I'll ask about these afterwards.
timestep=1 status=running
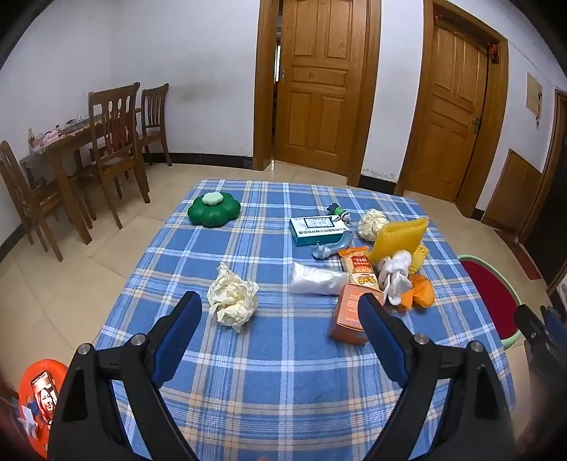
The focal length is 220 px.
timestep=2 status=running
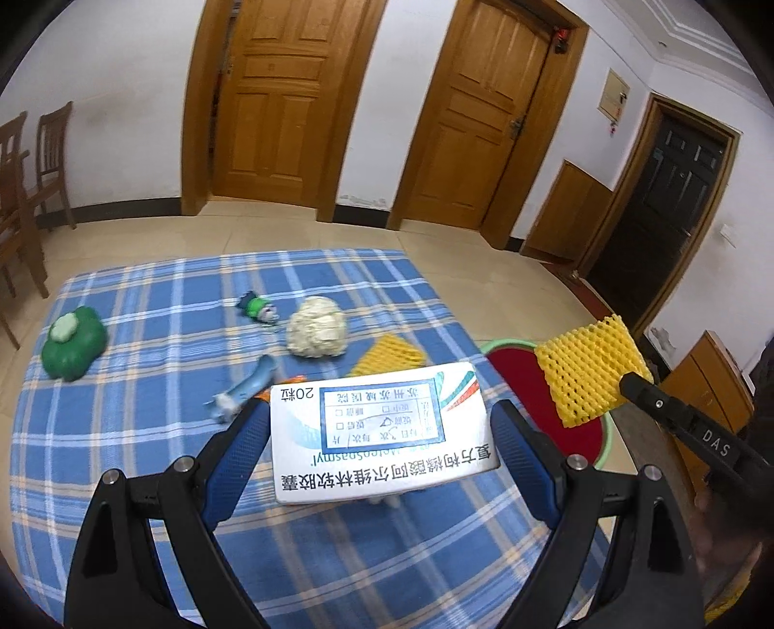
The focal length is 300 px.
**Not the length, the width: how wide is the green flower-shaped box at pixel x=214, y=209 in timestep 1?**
3.7 inches wide.

